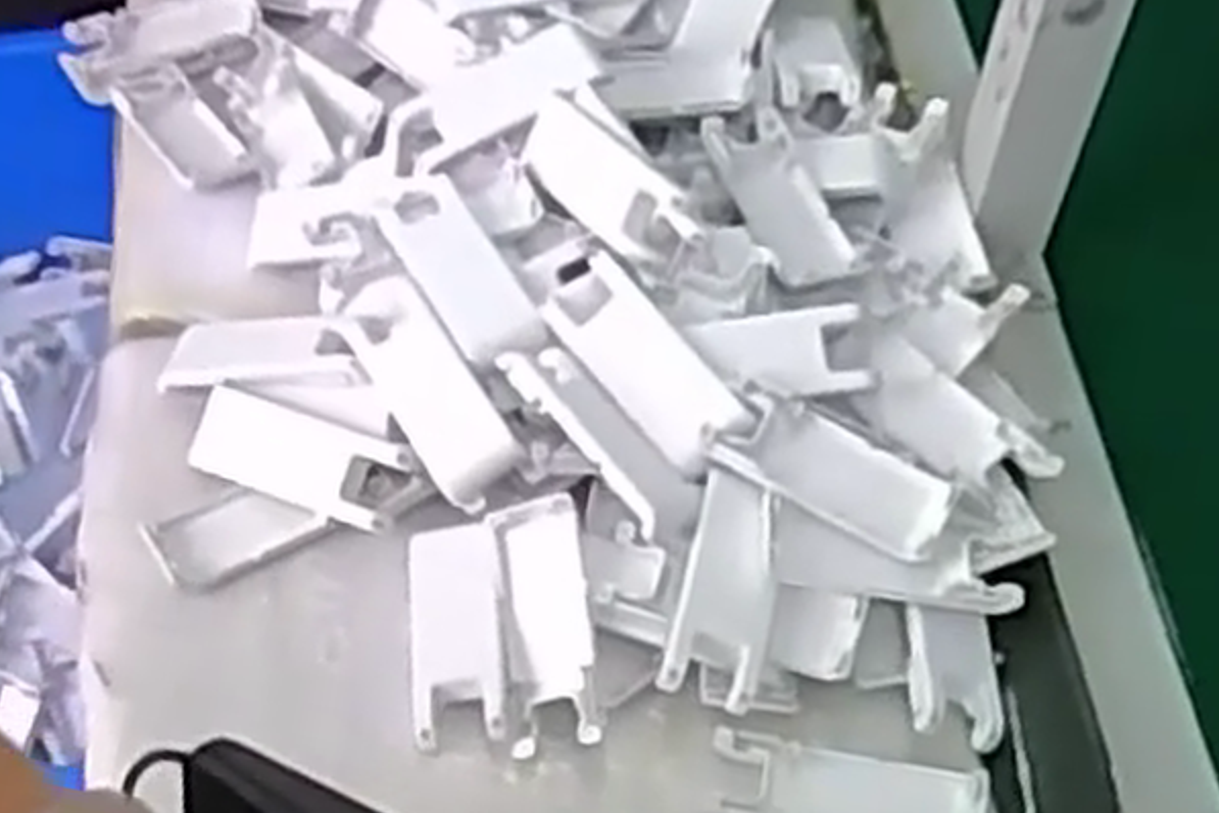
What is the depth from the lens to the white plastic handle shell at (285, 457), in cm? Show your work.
Opposite edges: (205, 402), (407, 472)
Real span across the view ~ 9.6 cm
Apparent span = sqrt((407 - 205)**2 + (472 - 402)**2) = 214 px
Focal length ~ 1600 px
Depth = focal length * real span / apparent span = 1600 * 9.6 / 214 = 71.8 cm
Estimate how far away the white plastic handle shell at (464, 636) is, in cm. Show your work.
Opposite edges: (427, 531), (434, 751)
Real span across the view ~ 9.2 cm
Apparent span = sqrt((434 - 427)**2 + (751 - 531)**2) = 220 px
Depth = focal length * real span / apparent span = 1600 * 9.2 / 220 = 66.9 cm
